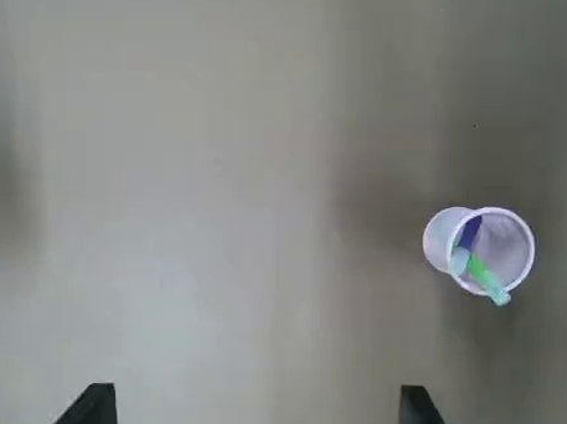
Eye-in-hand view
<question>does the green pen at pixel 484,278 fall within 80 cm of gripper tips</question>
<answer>Yes</answer>
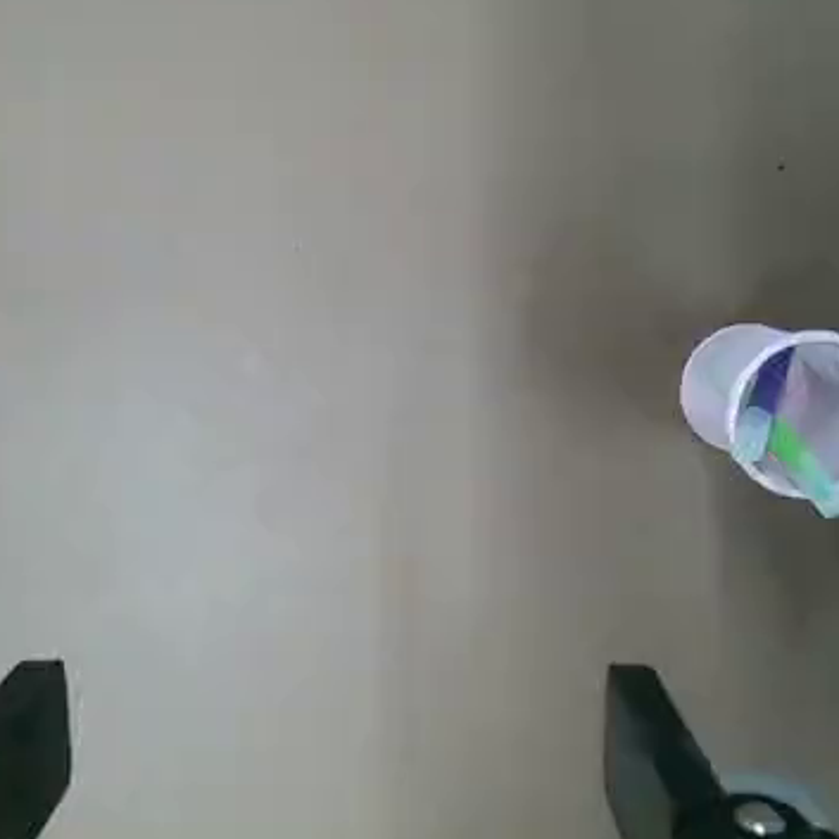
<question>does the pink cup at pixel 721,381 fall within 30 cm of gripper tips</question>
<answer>No</answer>
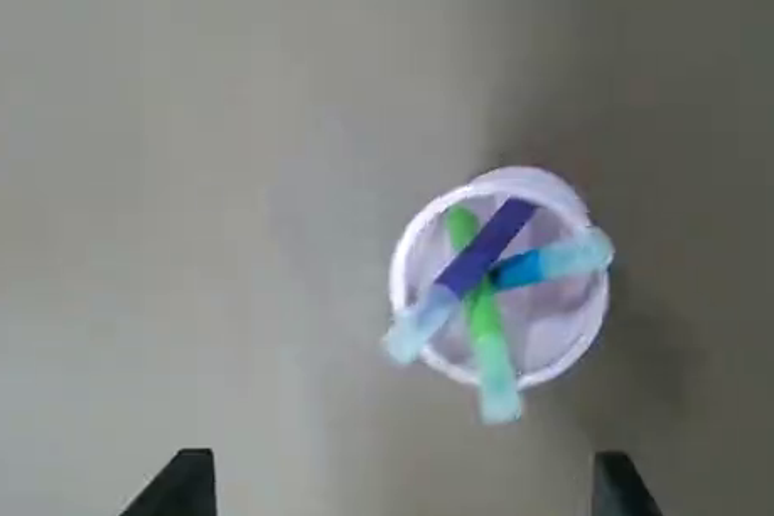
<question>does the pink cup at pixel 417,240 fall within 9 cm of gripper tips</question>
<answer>No</answer>
